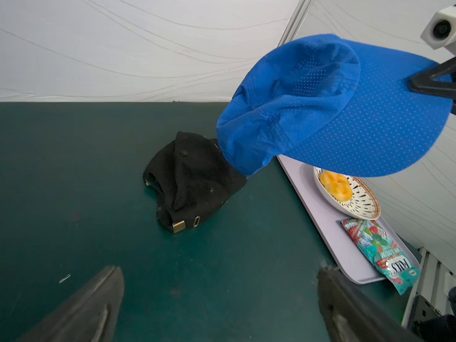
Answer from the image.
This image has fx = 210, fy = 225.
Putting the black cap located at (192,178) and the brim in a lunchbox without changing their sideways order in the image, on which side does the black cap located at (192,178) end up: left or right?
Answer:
left
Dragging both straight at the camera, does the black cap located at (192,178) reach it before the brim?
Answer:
no
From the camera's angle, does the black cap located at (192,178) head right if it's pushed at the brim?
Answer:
yes
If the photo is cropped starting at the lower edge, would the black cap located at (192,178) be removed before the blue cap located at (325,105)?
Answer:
yes
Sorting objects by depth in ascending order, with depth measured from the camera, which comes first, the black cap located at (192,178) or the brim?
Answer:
the brim
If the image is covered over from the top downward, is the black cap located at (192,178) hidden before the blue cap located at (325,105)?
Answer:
no
